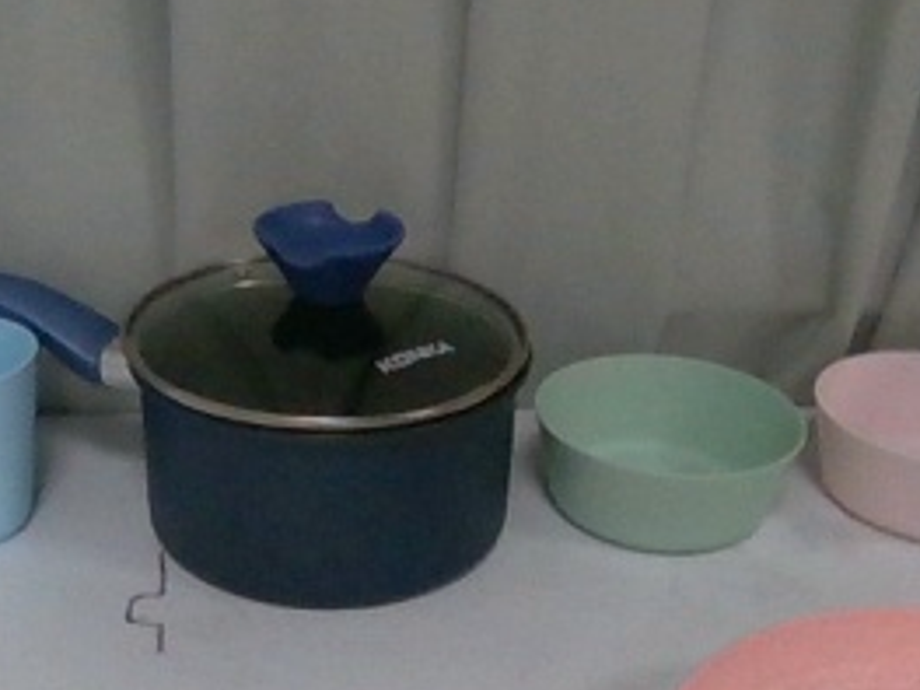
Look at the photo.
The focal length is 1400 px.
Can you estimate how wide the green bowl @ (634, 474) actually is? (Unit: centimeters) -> 11.2
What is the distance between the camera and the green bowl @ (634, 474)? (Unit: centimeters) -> 58.0
